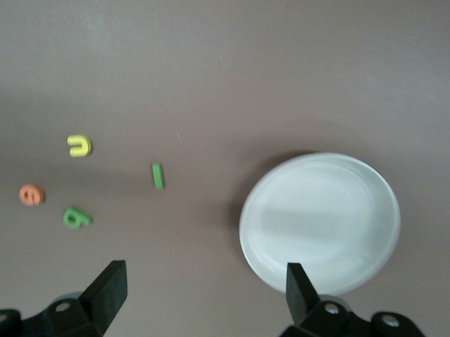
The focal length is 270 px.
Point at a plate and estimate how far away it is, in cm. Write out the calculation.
Location: (322, 212)
Endpoints: (240, 223), (399, 223)
Span in the image = 399 - 240 = 159 px
Real span ≈ 19.9 cm
Distance from the camera = focal length × real span / span in the image = 270 × 19.9 / 159 = 33.8 cm
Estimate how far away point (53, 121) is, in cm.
33.1
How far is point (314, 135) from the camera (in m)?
0.33
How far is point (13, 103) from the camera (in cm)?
32.6
